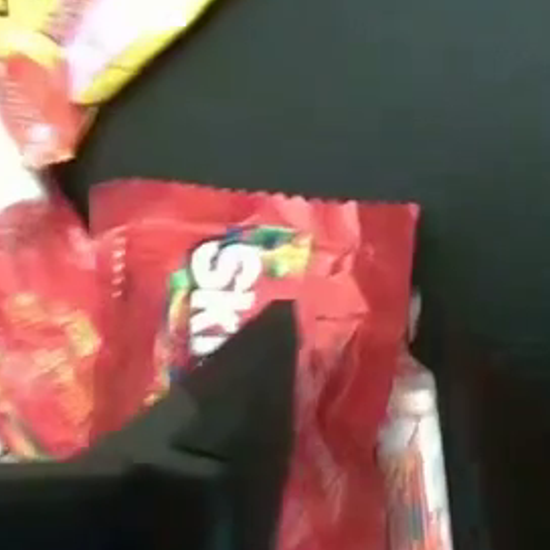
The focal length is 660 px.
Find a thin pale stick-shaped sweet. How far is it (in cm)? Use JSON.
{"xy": [415, 453], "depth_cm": 12.1}
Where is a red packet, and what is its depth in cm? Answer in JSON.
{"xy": [338, 318], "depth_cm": 11.8}
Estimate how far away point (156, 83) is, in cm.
14.1
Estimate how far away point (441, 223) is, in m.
0.127
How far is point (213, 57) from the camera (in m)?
0.138
